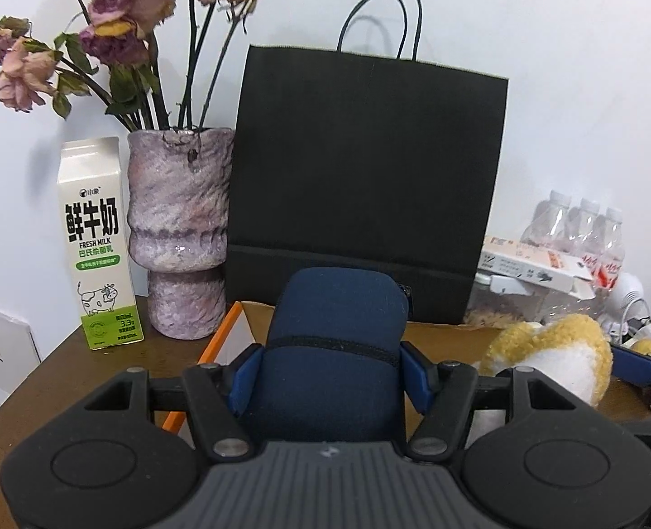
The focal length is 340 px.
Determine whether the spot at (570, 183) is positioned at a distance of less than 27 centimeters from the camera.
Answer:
no
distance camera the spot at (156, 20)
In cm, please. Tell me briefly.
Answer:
Along the camera's viewing axis, the spot at (156, 20) is 19.6 centimeters out.
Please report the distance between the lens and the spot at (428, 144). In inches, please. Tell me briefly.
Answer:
From where the picture was taken, the spot at (428, 144) is about 11.2 inches away.
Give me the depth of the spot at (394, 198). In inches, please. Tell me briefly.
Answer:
Along the camera's viewing axis, the spot at (394, 198) is 12.0 inches out.
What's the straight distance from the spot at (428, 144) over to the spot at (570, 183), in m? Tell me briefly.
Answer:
The 3D distance between the spot at (428, 144) and the spot at (570, 183) comes to 0.283 meters.
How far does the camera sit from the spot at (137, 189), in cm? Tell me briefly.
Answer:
Seen from the camera, the spot at (137, 189) lies at a depth of 30.0 centimeters.
